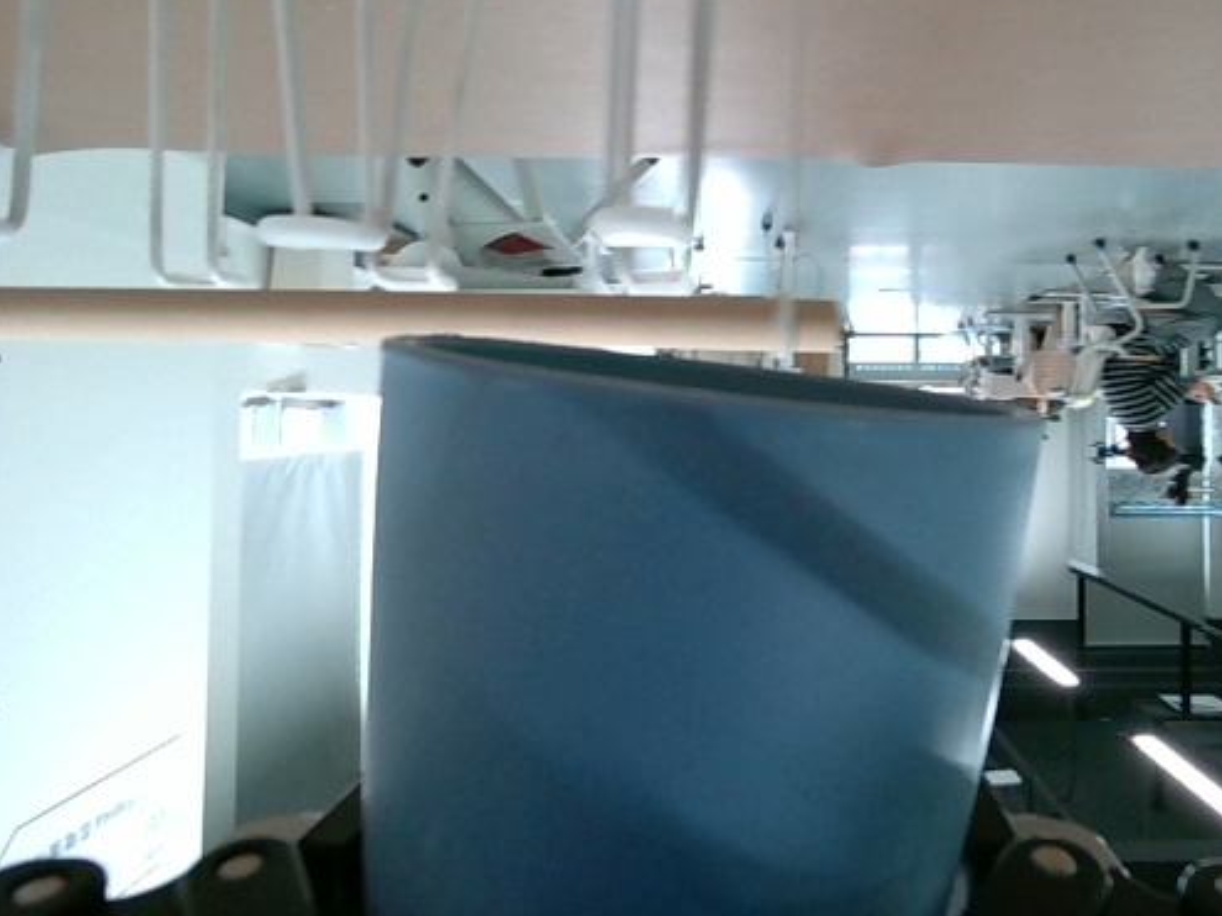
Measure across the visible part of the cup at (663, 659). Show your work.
Physical size ≈ 6.5 cm
Edge pixels: (370, 645), (999, 676)
Size in pixels = √((999 - 370)² + (676 - 645)²) = 630 px
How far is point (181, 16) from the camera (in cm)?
45.1
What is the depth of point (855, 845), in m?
0.090
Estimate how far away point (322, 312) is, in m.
0.238
